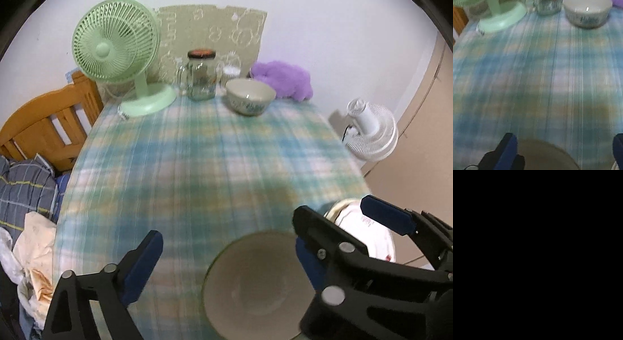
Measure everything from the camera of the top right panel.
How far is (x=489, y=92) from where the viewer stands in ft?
1.161

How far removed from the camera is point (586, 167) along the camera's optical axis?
226mm

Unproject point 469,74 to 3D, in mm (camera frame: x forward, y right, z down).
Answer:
(406, -177, -29)

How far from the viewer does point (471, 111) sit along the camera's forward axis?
337 millimetres

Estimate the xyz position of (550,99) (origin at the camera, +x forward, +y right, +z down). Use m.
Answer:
(0.310, 0.023, 0.028)

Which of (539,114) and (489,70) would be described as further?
(489,70)

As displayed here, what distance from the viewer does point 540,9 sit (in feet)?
1.508

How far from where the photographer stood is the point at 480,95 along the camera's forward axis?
35.5 centimetres

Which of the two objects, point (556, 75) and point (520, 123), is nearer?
point (520, 123)

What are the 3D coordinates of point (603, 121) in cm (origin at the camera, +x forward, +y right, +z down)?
(26.2, 11.0, 6.1)

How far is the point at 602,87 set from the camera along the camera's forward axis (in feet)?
0.986

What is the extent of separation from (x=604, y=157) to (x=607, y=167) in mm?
17

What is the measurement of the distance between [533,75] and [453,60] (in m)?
0.276

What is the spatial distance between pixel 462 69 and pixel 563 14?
12.86 inches

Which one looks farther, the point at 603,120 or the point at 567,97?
the point at 567,97

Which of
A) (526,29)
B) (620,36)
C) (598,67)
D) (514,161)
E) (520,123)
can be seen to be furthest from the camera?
(526,29)

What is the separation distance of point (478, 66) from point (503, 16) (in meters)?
0.197

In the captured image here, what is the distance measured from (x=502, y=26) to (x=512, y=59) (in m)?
0.156

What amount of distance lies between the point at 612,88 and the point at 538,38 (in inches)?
8.91

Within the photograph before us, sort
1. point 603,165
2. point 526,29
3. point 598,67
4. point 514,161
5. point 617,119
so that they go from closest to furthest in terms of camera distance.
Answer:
1. point 514,161
2. point 603,165
3. point 617,119
4. point 598,67
5. point 526,29

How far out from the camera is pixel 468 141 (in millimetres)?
297

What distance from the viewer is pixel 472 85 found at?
0.381 metres

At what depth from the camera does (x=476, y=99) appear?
353mm
